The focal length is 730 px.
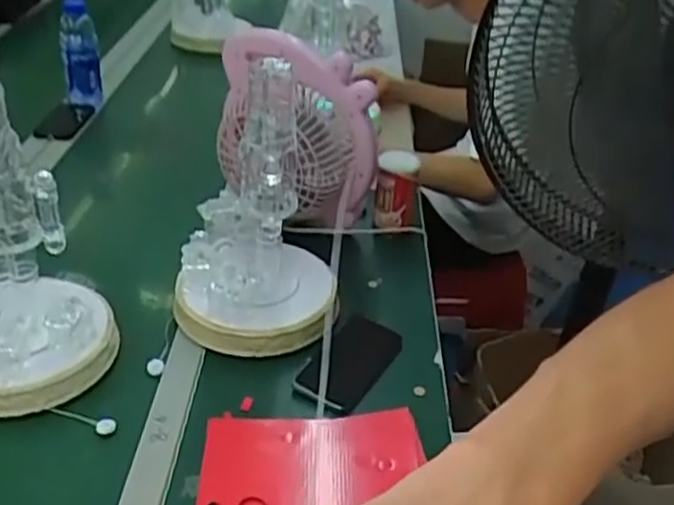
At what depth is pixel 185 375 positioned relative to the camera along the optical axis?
34.91 inches

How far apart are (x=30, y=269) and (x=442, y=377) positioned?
517 millimetres

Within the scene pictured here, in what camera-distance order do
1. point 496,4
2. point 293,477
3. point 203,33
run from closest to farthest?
point 496,4
point 293,477
point 203,33

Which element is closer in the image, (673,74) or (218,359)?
(673,74)

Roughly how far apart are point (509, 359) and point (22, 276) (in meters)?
0.89

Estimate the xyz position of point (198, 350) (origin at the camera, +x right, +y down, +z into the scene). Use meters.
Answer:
(-0.173, 0.123, 0.919)

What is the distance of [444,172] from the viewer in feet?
4.10

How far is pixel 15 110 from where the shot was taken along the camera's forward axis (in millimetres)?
1623

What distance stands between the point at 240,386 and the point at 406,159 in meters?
0.47

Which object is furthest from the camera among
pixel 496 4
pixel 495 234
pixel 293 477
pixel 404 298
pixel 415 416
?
pixel 495 234

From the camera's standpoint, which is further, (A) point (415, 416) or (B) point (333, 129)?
(B) point (333, 129)

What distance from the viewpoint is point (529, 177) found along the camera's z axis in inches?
25.95

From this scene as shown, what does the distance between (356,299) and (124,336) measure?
0.31 metres

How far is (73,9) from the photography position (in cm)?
152.3

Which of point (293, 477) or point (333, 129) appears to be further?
point (333, 129)

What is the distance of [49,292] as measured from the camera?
2.894 ft

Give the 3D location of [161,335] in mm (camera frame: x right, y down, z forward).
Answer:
(-227, 108, 955)

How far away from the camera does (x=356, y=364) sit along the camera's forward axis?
90.6cm

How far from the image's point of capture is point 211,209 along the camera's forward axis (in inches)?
39.73

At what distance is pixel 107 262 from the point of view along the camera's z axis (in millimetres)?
1753

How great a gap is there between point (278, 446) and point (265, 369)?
0.14 metres

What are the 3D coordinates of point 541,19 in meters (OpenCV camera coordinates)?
(0.171, -0.196, 0.608)

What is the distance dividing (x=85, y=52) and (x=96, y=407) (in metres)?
0.97
